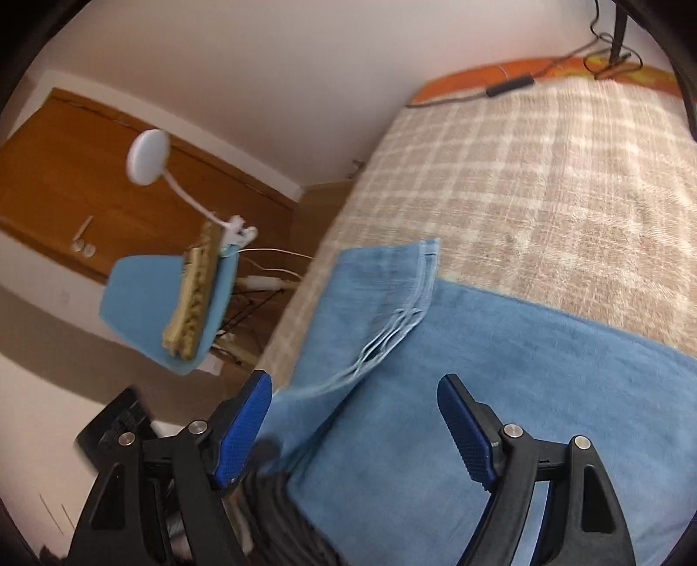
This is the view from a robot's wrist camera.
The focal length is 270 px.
Along the camera's viewing axis, the surface at (x=411, y=161) is 286 mm out.
From the lens, the surface at (x=190, y=142) is about 1035 mm away.
Between the surface at (x=499, y=121) and the surface at (x=400, y=85), the lens is nearest to the surface at (x=499, y=121).
The camera depth at the surface at (x=340, y=267) is 295 mm.
